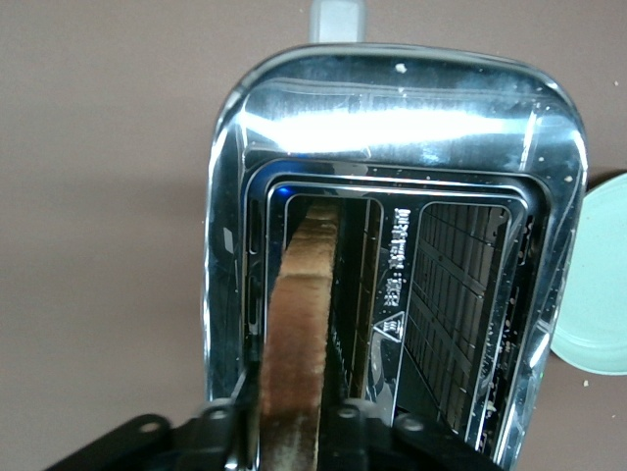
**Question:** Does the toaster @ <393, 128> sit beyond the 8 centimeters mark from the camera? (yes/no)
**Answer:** Yes

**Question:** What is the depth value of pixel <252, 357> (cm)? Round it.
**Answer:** 16 centimeters

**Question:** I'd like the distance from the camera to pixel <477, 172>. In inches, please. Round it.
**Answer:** 6 inches

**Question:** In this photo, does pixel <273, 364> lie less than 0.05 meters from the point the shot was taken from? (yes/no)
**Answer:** No

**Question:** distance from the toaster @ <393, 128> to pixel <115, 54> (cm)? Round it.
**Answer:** 26 centimeters

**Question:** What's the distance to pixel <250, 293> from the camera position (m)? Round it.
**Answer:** 0.15 meters

